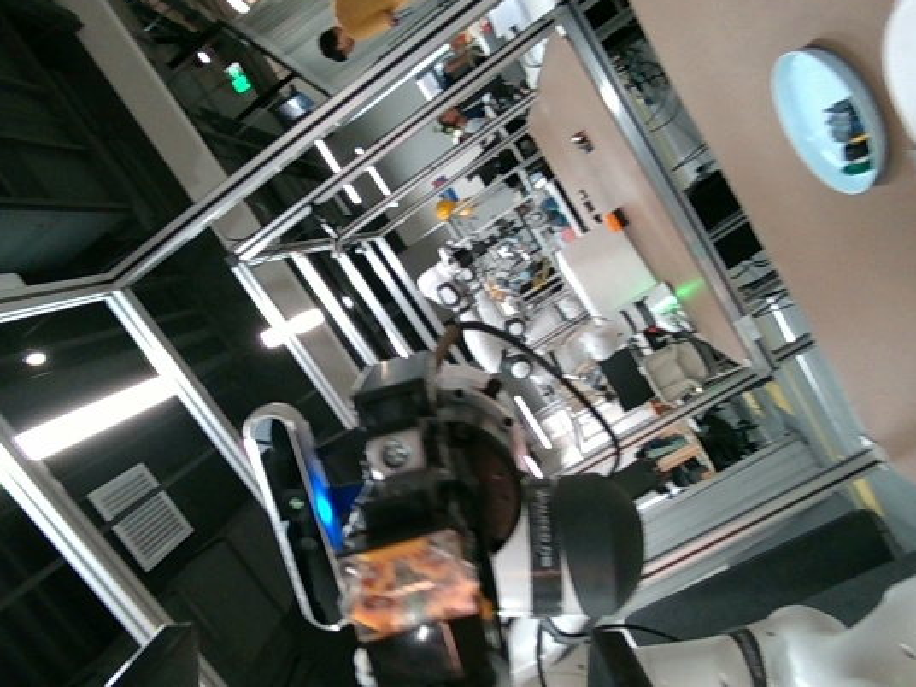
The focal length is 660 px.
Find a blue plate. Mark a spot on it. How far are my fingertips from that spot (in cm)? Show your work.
Where the fingertips would meet: pixel (398, 643), depth: about 16.4 cm
Blue plate: pixel (827, 96), depth: about 75.1 cm
Ahead = object depth - fingertip depth = 75.1 - 16.4 = 58.7 cm
Right of the fingertips: about 45.4 cm
Down from the fingertips: about -41.1 cm
Total distance = sqrt(ahead^2 + right^2 + down^2) = sqrt(58.7^2 + 45.4^2 + (-41.1)^2) = 84.8 cm
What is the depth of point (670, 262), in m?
2.338
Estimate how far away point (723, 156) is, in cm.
120.5
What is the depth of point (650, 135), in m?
1.908
